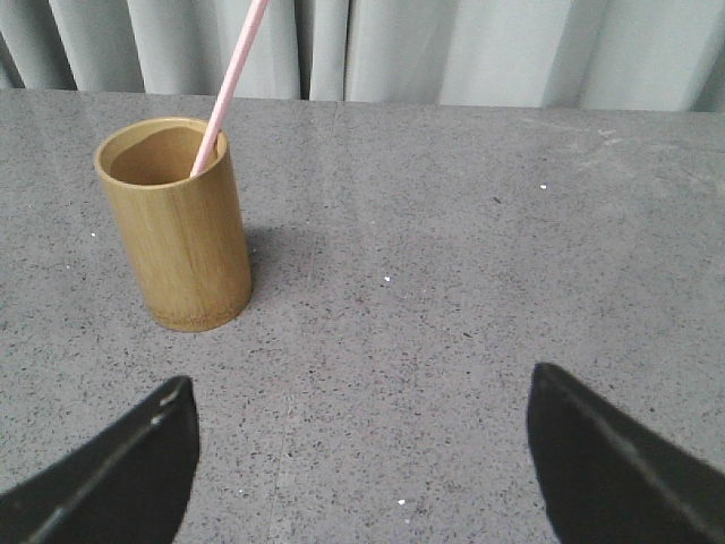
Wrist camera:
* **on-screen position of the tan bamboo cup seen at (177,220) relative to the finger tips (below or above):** above
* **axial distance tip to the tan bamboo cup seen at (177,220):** 22 centimeters
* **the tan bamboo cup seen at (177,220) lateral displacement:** left: 11 centimeters
